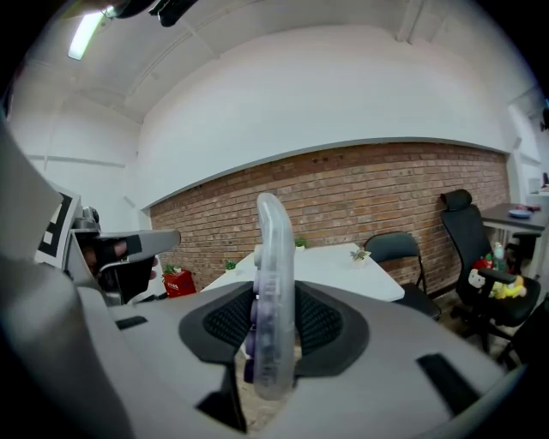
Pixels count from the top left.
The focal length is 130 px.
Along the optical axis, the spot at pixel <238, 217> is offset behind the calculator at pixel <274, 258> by 96.0 cm.
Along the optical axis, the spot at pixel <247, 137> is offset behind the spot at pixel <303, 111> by 11.9 cm.
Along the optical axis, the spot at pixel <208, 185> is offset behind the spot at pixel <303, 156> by 25.4 cm.
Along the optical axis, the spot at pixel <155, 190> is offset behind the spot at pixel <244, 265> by 40.4 cm.
